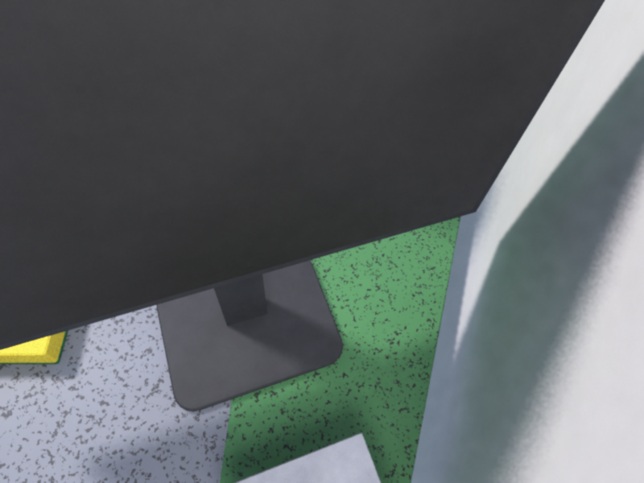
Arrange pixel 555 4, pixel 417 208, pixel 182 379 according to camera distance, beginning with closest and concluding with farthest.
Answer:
pixel 555 4
pixel 417 208
pixel 182 379

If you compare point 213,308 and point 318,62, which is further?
point 213,308

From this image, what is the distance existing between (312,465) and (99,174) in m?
0.331

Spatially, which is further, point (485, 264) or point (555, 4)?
point (485, 264)

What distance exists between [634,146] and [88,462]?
24.17 inches

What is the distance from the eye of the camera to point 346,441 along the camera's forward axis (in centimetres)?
45.9

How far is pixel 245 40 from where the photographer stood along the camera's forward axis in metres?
0.250

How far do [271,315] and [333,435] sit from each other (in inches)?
6.69

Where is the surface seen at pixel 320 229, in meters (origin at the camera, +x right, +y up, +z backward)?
(-0.001, 0.012, -0.453)

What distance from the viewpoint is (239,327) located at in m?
0.604

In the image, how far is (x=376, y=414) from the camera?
1.862 feet

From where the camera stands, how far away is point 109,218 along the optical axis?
13.11 inches

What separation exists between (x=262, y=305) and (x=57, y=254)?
28.0cm

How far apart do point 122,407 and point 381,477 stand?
1.050 feet

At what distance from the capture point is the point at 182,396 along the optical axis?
55.5 centimetres

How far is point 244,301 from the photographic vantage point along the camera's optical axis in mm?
557

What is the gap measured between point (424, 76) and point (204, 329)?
16.76 inches

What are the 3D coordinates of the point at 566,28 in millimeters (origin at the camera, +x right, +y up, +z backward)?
(177, 154, -332)

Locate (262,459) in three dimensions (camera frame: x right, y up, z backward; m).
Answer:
(-0.069, -0.254, -0.535)

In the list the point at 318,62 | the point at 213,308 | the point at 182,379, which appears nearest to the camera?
the point at 318,62

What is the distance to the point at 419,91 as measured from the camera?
1.094ft

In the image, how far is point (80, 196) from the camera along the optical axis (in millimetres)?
304

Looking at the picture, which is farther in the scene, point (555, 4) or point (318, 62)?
point (555, 4)
